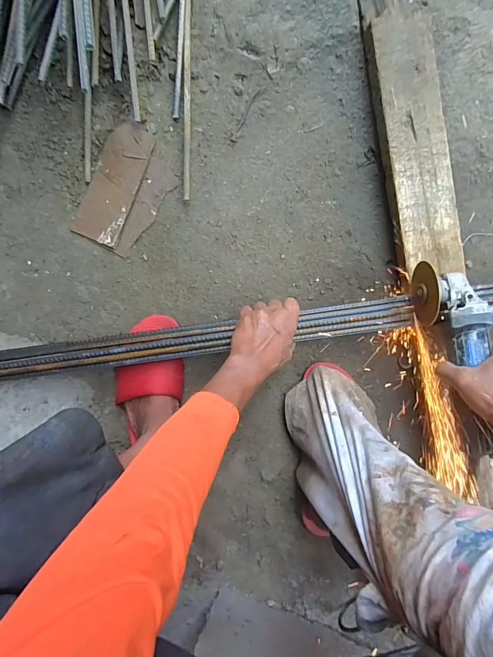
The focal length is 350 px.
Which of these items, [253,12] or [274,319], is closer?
[274,319]

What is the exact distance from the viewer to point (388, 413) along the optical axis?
2.001ft

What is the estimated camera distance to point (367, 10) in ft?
1.85

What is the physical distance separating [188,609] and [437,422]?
534mm

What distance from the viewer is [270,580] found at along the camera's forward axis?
61.9 centimetres

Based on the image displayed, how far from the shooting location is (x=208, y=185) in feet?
1.95

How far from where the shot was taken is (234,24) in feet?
1.85

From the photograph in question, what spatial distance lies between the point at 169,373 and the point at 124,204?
291mm

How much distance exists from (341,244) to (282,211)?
0.12 meters

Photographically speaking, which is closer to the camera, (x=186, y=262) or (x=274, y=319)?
(x=274, y=319)

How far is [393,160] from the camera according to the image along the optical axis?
1.808ft

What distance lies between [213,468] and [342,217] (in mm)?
466

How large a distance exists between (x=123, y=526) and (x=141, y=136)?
570 millimetres

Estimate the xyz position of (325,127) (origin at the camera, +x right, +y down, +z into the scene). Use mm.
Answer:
(135, -344, 597)

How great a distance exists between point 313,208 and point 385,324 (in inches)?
9.11

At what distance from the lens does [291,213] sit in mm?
601

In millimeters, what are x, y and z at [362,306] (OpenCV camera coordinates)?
(182, -35, 547)

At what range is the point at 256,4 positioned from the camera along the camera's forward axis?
56.0cm

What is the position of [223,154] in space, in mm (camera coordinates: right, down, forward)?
(-39, -296, 594)

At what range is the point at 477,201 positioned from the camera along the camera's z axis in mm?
613
